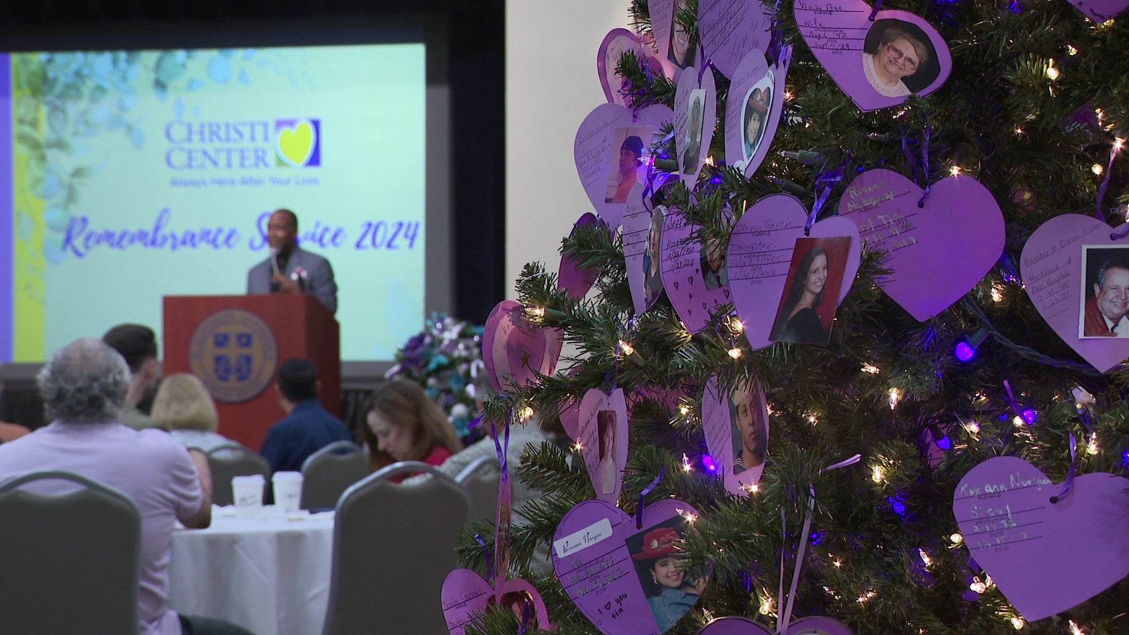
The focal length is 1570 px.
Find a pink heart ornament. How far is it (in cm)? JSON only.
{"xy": [927, 235], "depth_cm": 140.1}
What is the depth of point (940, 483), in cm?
148.8
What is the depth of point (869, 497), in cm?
147.8
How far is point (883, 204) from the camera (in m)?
1.41
